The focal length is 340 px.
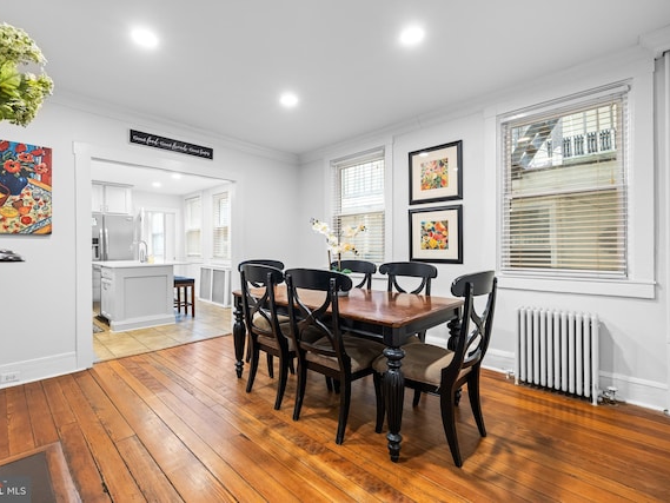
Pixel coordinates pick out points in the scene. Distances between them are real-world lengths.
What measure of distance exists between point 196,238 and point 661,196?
7636 mm

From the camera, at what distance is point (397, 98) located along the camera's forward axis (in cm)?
335

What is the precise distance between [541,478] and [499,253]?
196cm

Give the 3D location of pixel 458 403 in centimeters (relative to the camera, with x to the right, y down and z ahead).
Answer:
(91, 112, 254)

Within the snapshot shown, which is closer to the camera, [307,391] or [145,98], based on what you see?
[307,391]

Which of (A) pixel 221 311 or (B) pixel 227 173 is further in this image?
(A) pixel 221 311

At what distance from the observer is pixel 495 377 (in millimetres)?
3124

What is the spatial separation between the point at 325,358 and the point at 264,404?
71cm

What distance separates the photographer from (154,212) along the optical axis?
8.32m

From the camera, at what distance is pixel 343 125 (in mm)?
4075

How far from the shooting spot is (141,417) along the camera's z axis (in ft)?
7.48

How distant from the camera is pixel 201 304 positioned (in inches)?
258

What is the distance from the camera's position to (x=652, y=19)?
2260 millimetres

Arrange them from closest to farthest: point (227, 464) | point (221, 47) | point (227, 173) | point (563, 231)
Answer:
point (227, 464) < point (221, 47) < point (563, 231) < point (227, 173)

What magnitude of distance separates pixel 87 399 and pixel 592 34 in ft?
14.7

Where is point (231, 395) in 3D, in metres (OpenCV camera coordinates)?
(-0.81, 1.12, 2.65)

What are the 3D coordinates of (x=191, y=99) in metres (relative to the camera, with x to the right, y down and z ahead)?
(-1.40, -1.47, 3.28)

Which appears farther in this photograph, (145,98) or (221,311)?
(221,311)

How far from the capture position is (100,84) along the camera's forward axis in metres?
2.94

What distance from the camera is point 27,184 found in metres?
2.88

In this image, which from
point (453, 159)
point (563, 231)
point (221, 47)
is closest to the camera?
point (221, 47)

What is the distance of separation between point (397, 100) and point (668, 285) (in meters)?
2.62

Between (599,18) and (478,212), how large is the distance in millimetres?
1633
